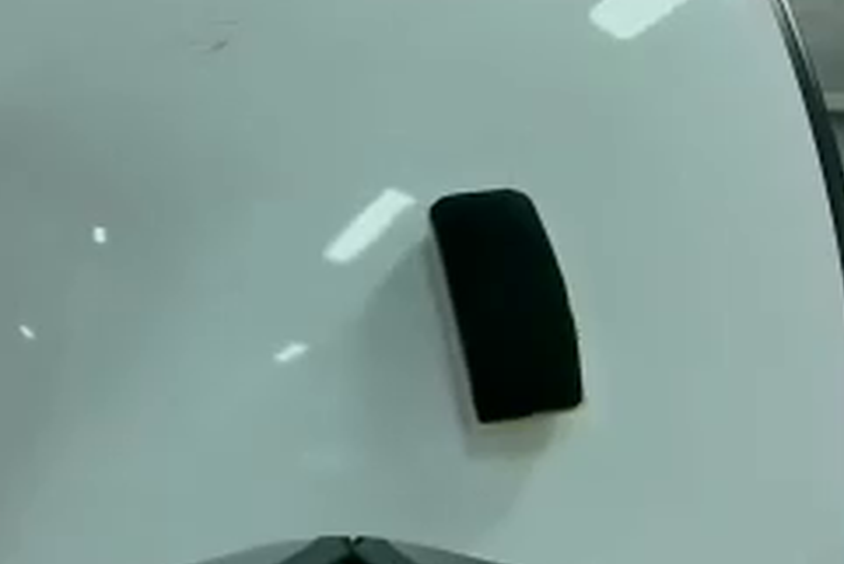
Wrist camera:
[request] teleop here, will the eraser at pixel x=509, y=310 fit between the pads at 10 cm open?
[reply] Yes
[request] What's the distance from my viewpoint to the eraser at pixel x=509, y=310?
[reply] 24.4 cm
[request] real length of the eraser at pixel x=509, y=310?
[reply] 11.2 cm
